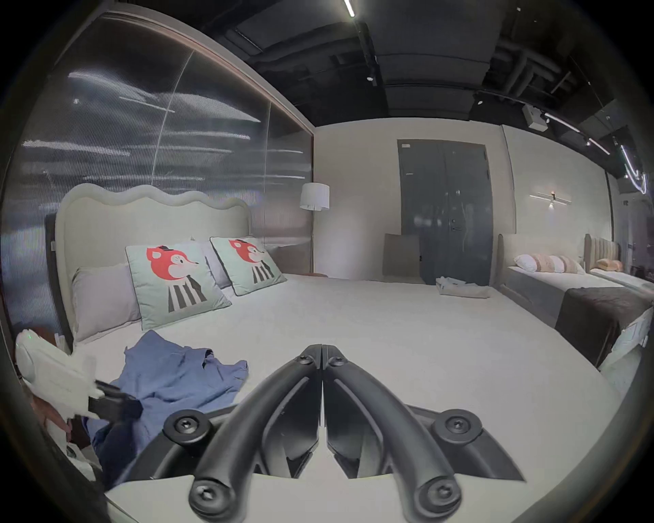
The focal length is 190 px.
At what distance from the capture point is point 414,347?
1.587 ft

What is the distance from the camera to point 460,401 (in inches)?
10.08

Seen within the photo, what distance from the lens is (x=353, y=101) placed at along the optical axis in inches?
101.09

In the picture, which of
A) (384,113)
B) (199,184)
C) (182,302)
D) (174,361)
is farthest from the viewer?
(384,113)

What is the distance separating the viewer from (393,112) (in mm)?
2311

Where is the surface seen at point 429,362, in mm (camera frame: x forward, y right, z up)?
(403, 259, -253)

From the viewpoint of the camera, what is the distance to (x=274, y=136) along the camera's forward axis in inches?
78.82

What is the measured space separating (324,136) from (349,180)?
0.962m

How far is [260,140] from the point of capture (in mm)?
1781

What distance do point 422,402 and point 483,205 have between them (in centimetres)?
303.4

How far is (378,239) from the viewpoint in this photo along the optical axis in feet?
9.054

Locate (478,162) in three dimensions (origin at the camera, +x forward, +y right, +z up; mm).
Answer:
(2074, 2269, 1501)

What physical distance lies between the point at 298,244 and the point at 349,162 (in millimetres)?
1511

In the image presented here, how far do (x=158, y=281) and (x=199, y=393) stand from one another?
535mm

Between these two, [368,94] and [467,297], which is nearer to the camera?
[467,297]

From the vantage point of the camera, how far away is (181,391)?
272 millimetres

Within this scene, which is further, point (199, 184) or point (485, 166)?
point (485, 166)

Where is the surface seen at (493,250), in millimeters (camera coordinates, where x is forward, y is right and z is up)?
(2183, 2468, 176)

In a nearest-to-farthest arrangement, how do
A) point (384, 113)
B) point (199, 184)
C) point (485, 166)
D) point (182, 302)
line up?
point (182, 302) < point (199, 184) < point (485, 166) < point (384, 113)

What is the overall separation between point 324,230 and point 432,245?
5.387ft

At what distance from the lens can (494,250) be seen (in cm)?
217.0

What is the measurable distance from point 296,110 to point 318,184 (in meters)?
1.345

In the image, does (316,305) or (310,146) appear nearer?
(316,305)
